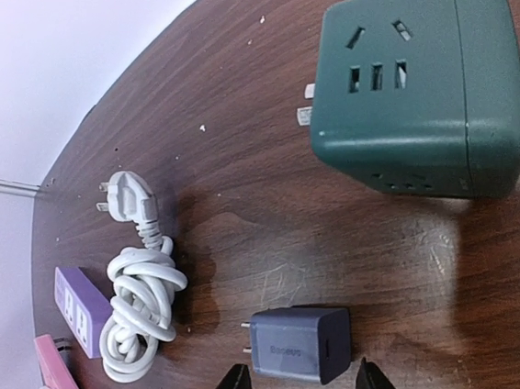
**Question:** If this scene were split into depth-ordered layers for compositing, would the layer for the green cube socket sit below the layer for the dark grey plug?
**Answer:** no

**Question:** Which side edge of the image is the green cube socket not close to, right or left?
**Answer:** left

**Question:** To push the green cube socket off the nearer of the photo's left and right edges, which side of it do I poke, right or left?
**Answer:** left

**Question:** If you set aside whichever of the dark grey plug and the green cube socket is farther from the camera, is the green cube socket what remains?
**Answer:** yes

